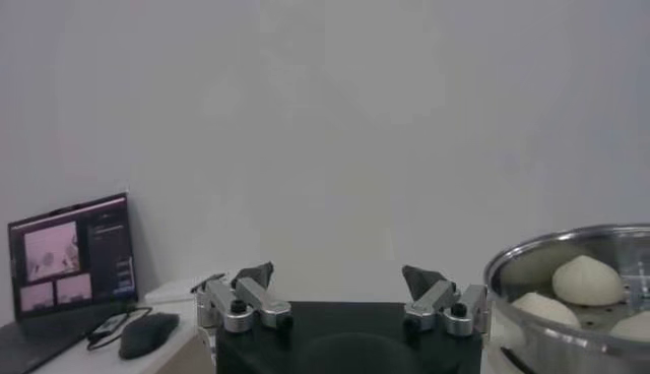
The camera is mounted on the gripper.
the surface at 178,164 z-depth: 30.5 in
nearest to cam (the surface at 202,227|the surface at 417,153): The surface at 417,153
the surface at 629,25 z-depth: 21.7 in
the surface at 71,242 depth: 31.9 in
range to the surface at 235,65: 28.6 in
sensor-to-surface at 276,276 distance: 29.3 in
